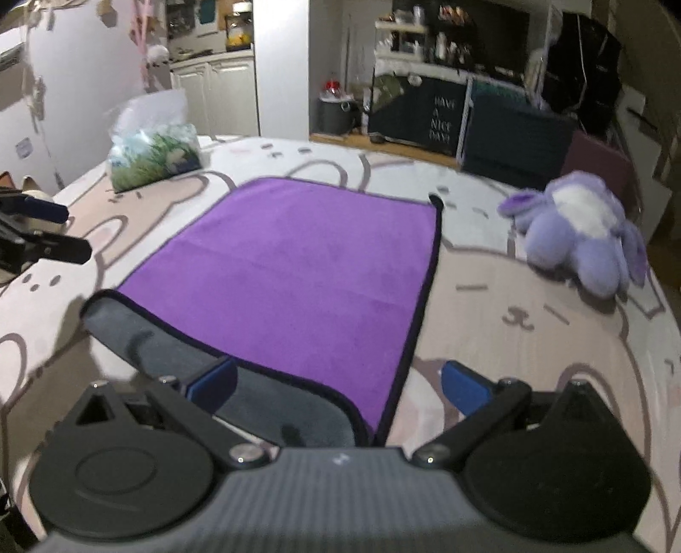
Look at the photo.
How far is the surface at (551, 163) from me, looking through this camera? 88.8 centimetres
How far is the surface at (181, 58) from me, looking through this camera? 205.0 centimetres
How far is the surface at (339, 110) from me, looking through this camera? 194.3 centimetres
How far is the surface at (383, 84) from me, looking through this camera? 173.3 centimetres
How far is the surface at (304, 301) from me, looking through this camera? 27.8 centimetres
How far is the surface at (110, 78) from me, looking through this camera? 67.8 centimetres
